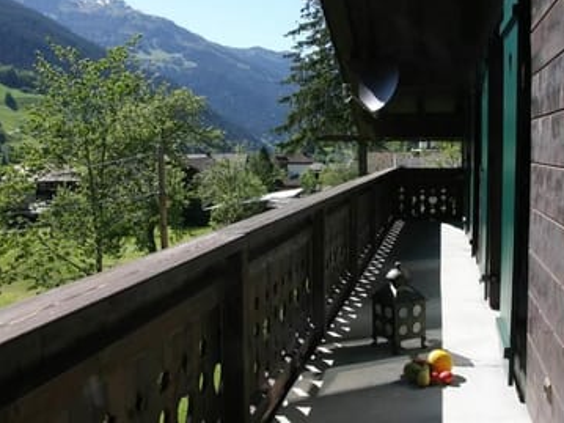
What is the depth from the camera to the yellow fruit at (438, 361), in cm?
333.2
